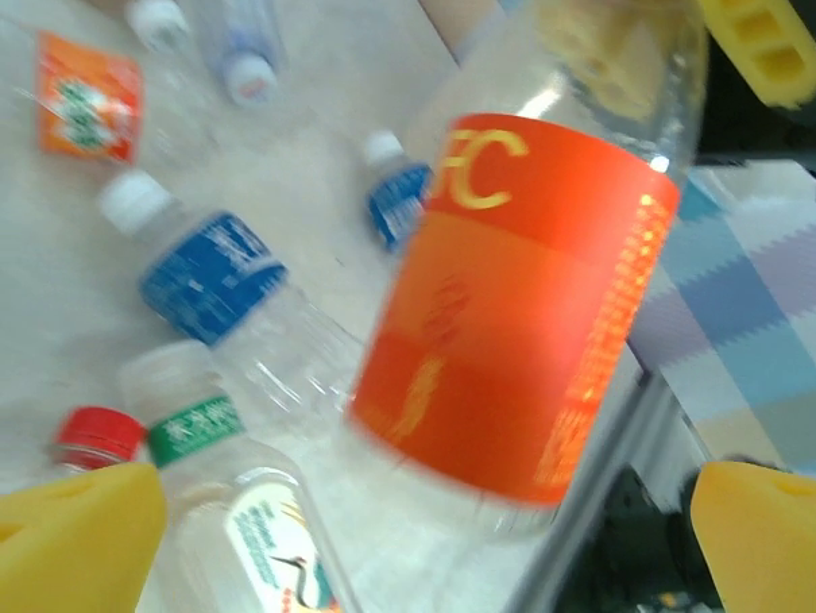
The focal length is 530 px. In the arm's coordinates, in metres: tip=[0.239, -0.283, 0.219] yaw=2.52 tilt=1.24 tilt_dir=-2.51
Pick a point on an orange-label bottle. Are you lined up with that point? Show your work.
Orange-label bottle: pixel (518, 304)
Going straight down, the gripper lands at: (91, 609)
Offset right in the picture ≈ 0.008 m
Offset up in the picture ≈ 0.034 m
Picture right, in the arm's axes = (cos(yaw), sin(yaw)) = (cos(2.52), sin(2.52)) = (-0.813, 0.582)
Picture up, in the arm's axes = (-sin(yaw), cos(yaw)) = (-0.582, -0.813)
Move = offset right × picture right + offset up × picture up = 0.008 × (-0.813, 0.582) + 0.034 × (-0.582, -0.813) = (-0.026, -0.023) m
Goal = tip + move = (0.239, -0.283) + (-0.026, -0.023) = (0.213, -0.306) m
Distance to move = √((-0.026)² + (-0.023)²) = 0.035 m
Lined up (within 0.02 m)? 0.035 ≥ 0.02, so no
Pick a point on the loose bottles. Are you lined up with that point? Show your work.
Loose bottles: pixel (216, 277)
Going straight down, the gripper lands at: (91, 609)
Offset right in the picture ≈ -0.008 m, ignoring height (the point only appears right of the landing spot because of the viewpoint)
Offset up in the picture ≈ 0.127 m
Picture right, in the arm's axes = (cos(yaw), sin(yaw)) = (cos(2.52), sin(2.52)) = (-0.813, 0.582)
Picture up, in the arm's axes = (-sin(yaw), cos(yaw)) = (-0.582, -0.813)
Move = offset right × picture right + offset up × picture up = -0.008 × (-0.813, 0.582) + 0.127 × (-0.582, -0.813) = (-0.067, -0.108) m
Goal = tip + move = (0.239, -0.283) + (-0.067, -0.108) = (0.172, -0.391) m
Distance to move = √((-0.067)² + (-0.108)²) = 0.127 m
Lined up (within 0.02 m)? 0.127 ≥ 0.02, so no
